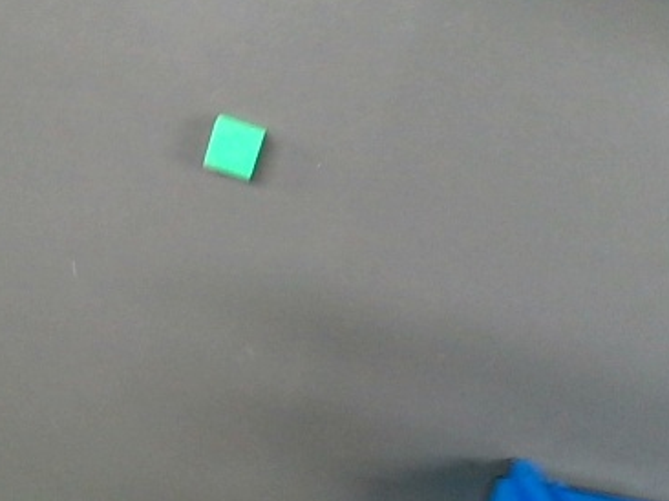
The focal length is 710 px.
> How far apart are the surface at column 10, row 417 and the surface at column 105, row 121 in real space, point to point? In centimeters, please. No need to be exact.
27 centimeters.
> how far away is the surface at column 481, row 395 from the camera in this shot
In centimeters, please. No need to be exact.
61 centimeters.
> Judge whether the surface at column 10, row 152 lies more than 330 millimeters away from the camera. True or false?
True.
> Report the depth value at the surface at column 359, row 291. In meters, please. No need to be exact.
0.58 meters.
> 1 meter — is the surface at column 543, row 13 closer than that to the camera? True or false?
True.
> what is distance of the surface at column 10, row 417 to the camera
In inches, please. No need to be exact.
23 inches.
